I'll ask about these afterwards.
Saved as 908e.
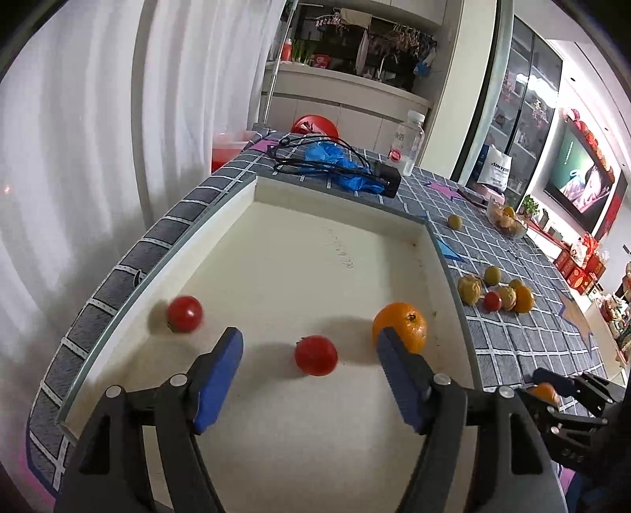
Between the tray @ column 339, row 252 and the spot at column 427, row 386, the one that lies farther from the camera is the tray @ column 339, row 252.
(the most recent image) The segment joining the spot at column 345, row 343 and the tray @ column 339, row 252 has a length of 0.099 m.
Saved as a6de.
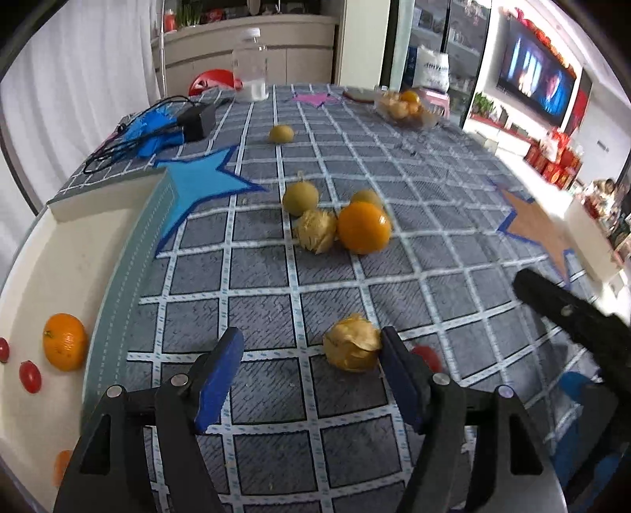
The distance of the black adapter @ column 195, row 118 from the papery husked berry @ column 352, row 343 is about 0.317 m.
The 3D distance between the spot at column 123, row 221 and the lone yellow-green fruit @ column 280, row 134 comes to 0.192 m.
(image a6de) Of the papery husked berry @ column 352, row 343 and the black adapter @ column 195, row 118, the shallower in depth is the papery husked berry.
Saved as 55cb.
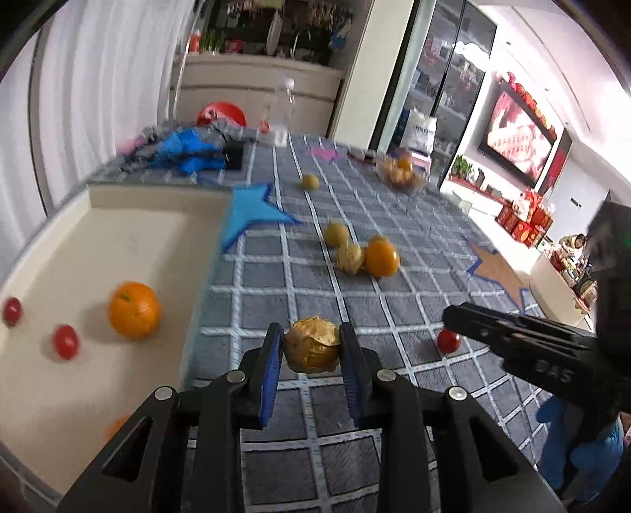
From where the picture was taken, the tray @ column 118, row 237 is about 0.190 m away.
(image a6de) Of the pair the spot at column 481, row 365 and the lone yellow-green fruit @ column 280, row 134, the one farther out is the lone yellow-green fruit @ column 280, row 134.
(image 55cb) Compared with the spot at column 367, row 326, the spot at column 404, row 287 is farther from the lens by 0.045 m.
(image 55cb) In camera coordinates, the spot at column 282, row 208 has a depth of 0.294 m.
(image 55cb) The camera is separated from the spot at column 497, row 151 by 1.983 m.
